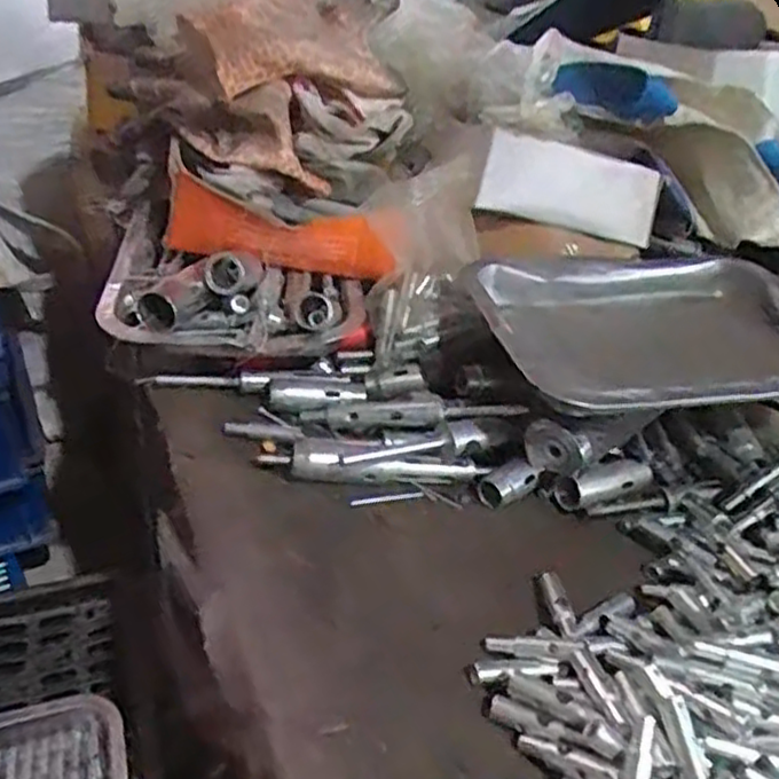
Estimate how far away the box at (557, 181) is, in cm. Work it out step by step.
Edge pixels: (484, 167), (656, 208)
True span ≈ 14.1 cm
Span in the image = √((656 − 484)² + (208 − 167)²) = 177 px
Focal length ≈ 780 px
Depth = focal length × true span ÷ span in the image = 780 × 14.1 ÷ 177 = 62.1 cm
